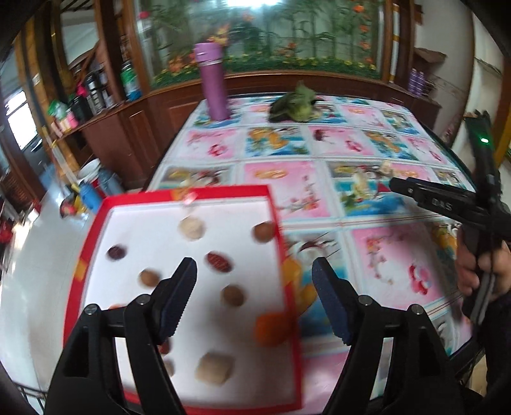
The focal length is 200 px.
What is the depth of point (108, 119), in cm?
97.4
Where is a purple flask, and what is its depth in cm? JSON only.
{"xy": [212, 86], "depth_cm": 41.3}
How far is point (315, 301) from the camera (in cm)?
18.2
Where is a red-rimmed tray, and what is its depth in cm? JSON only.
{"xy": [287, 290], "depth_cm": 17.6}
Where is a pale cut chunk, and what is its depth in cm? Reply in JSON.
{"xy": [213, 368], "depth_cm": 12.1}
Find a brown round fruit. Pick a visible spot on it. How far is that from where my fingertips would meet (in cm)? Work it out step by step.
Where the fingertips would meet: at (253, 261), depth ≈ 13.1 cm
Brown round fruit: at (264, 231), depth ≈ 22.1 cm
Forward = object depth - fingertip depth = 22.1 - 13.1 = 9.0 cm
Right of the fingertips ≈ 1.3 cm
Down from the fingertips ≈ -1.1 cm
Distance = √(forward² + right² + down²) = √(9.0² + 1.3² + (-1.1)²) = 9.2 cm
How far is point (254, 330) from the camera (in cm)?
16.2
